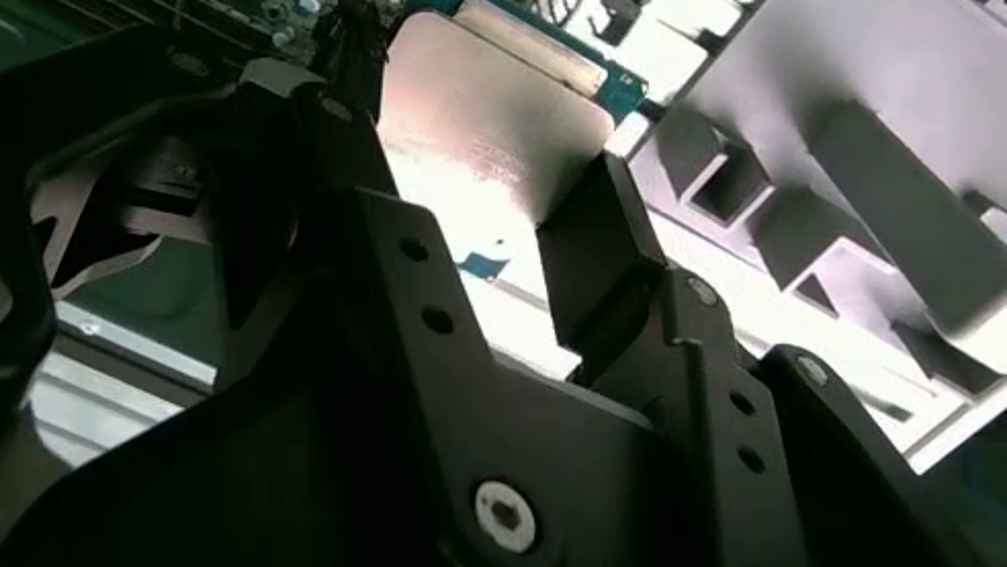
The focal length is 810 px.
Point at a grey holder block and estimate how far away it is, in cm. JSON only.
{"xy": [989, 308], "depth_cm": 24.2}
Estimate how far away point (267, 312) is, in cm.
9.8
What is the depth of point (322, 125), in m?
0.108
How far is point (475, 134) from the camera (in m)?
0.148
